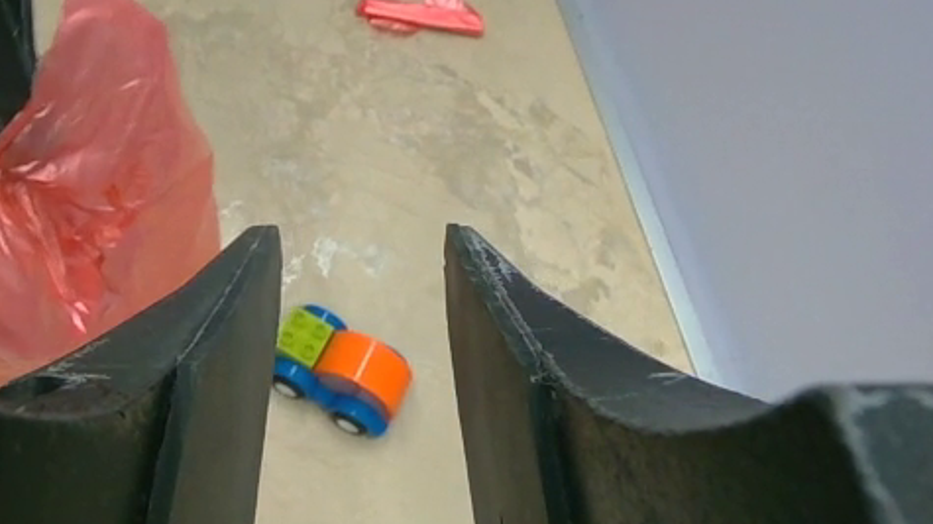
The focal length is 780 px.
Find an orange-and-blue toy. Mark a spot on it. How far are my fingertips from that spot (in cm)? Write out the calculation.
Where the fingertips would meet: pixel (361, 242), depth ≈ 14.9 cm
Orange-and-blue toy: pixel (329, 364), depth ≈ 50.6 cm
Forward = object depth − fingertip depth = 50.6 − 14.9 = 35.7 cm
Right of the fingertips ≈ -2.5 cm
Down from the fingertips ≈ 12.3 cm
Straight-line distance = √(forward² + right² + down²) = √(35.7² + (-2.5)² + 12.3²) = 37.8 cm
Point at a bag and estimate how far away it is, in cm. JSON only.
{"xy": [93, 214], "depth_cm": 16.7}
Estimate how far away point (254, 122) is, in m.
0.642
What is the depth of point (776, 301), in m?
0.586
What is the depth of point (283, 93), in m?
0.666
